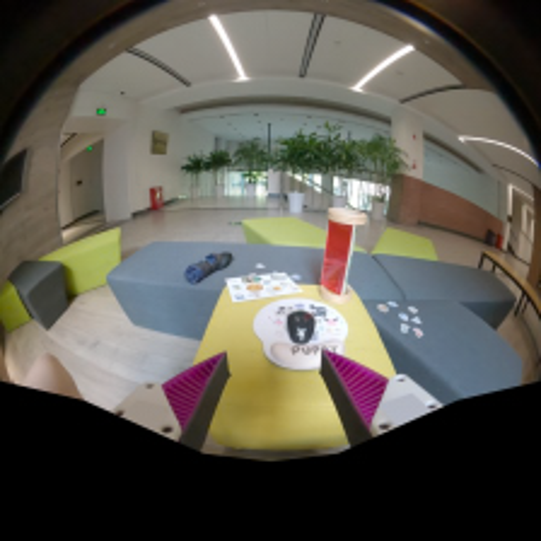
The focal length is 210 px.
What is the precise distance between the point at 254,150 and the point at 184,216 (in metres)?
3.18

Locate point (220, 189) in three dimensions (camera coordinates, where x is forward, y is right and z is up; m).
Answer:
(6.191, -1.567, 2.523)

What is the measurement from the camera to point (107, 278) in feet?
2.58

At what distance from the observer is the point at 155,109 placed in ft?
11.74

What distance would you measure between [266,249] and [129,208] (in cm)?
443.9

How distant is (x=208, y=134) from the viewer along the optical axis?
6712 millimetres

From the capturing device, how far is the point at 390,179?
4168 mm

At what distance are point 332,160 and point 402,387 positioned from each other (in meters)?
4.33

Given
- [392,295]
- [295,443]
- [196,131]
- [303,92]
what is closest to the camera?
[295,443]

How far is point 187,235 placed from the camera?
2.74 metres

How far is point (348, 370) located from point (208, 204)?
5455 mm

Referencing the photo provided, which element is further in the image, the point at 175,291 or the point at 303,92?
the point at 303,92

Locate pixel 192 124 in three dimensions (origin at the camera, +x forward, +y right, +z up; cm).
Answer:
(545.2, -264.6, 488.0)

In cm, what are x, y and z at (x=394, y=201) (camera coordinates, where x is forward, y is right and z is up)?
(416.6, 291.6, 160.5)

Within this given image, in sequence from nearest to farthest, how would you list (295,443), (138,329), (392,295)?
1. (295,443)
2. (392,295)
3. (138,329)

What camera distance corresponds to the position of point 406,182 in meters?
3.71

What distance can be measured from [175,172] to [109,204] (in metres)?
2.29

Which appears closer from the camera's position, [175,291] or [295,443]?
[295,443]

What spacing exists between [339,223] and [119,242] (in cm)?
162.0

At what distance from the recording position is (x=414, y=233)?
3.43 metres

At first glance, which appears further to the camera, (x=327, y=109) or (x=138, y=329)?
(x=327, y=109)

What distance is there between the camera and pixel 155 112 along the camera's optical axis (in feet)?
11.86

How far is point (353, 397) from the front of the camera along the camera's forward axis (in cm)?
8.8
